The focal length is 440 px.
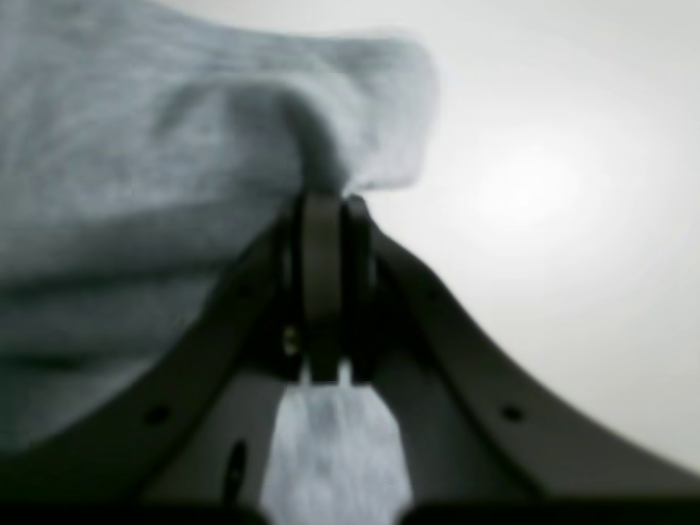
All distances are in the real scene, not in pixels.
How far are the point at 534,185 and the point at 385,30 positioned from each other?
0.10m

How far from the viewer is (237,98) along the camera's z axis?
0.14 m

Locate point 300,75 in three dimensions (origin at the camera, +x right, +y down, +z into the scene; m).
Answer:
(-0.016, -0.061, 0.144)

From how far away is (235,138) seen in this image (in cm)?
13.9

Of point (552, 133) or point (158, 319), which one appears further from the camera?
point (552, 133)

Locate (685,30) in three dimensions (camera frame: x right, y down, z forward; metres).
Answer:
(0.169, -0.117, 0.224)

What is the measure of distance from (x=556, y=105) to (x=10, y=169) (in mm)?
214

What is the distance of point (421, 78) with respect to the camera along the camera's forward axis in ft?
0.58

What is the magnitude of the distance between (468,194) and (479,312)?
0.05 m

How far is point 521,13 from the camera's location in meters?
0.19

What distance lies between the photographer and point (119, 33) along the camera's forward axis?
13.2cm

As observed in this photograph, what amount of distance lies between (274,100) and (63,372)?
0.11 m

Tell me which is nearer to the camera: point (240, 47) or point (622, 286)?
point (240, 47)

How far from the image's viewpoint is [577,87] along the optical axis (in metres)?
0.21

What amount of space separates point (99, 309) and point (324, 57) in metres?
0.11

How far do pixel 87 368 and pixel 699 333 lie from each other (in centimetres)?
30.8

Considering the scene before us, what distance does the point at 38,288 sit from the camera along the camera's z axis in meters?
0.13

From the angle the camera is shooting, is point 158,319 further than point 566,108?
No

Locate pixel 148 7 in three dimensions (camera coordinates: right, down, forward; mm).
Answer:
(-65, -82, 138)

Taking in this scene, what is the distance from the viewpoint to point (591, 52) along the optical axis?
0.21 m

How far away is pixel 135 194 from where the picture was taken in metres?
0.14
